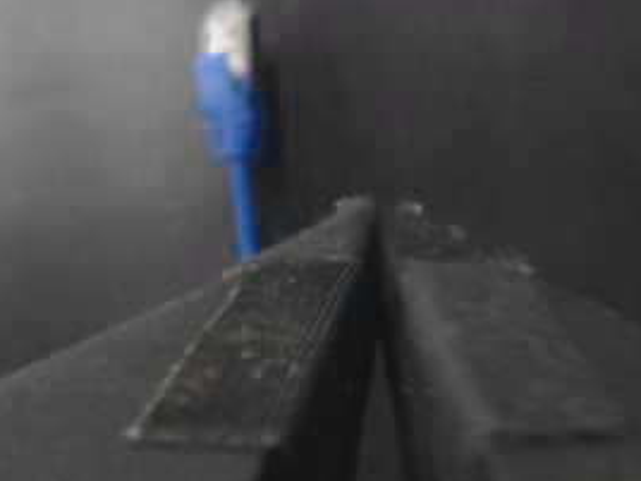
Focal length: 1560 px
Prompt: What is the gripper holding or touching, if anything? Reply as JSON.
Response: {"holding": null, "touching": null}

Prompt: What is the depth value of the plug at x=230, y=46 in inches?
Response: 13.6 inches.

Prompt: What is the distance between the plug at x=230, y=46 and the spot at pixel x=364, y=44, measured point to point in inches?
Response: 1.2 inches.

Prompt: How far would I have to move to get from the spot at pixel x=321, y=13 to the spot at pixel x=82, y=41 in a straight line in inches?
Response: 2.2 inches.

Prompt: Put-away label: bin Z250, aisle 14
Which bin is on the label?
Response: The bin on the label is Z250.

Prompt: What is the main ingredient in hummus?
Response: Chickpeas

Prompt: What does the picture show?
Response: A blurry close-up shows a blue cable with a clear connector on a dark surface, with dark gripper fingers in front.

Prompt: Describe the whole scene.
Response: Two dark, worn gripper fingers reach up from the bottom of the view, with their tips close together. Beyond them, to the left, a blue cable ending in a clear plug lies on a plain dark grey surface. The image is blurry.

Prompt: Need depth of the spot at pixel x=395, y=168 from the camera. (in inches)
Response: 13.6 inches.

